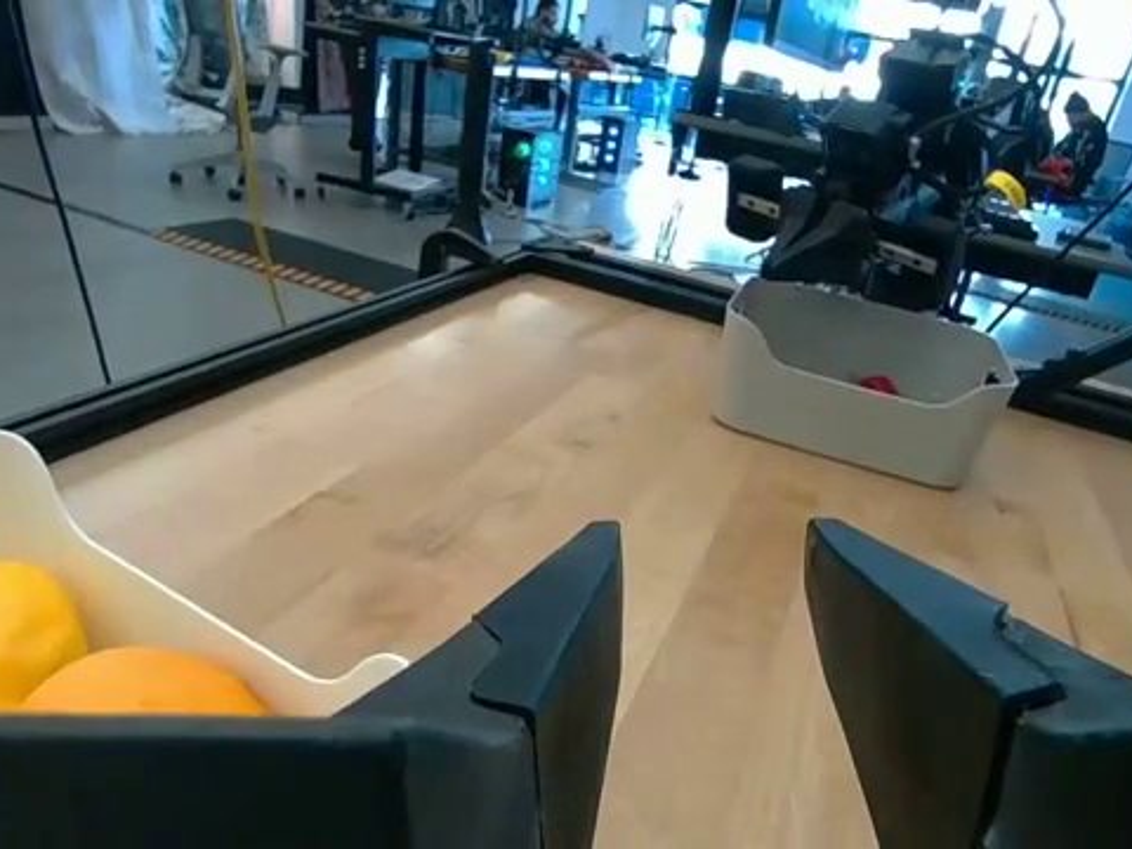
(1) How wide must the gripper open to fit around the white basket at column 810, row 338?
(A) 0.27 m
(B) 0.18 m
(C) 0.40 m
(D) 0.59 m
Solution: (B)
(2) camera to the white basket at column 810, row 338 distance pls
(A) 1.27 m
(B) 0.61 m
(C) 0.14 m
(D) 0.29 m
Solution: (B)
